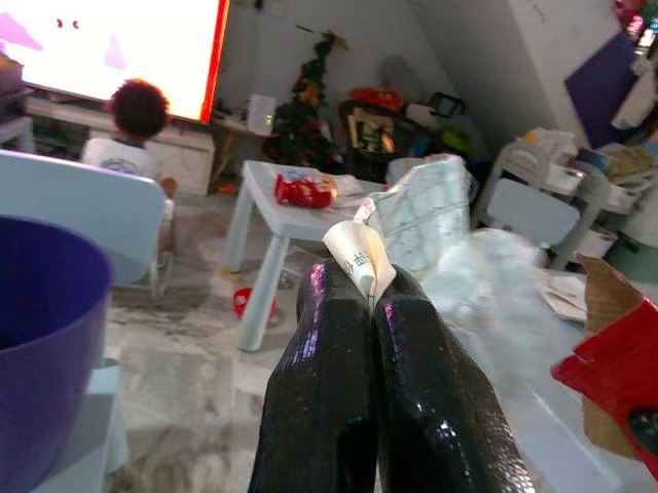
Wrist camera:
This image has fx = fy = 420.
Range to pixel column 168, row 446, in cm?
Estimated at 93.7 centimeters.
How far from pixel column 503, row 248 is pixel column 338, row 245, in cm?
My estimate is 7.0 centimeters.
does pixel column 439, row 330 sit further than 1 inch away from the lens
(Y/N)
Y
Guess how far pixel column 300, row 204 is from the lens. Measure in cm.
Close to 121.5 centimeters.
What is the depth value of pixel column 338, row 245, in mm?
96 millimeters, roughly.
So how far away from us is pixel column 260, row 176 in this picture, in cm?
136.1 centimeters, roughly.
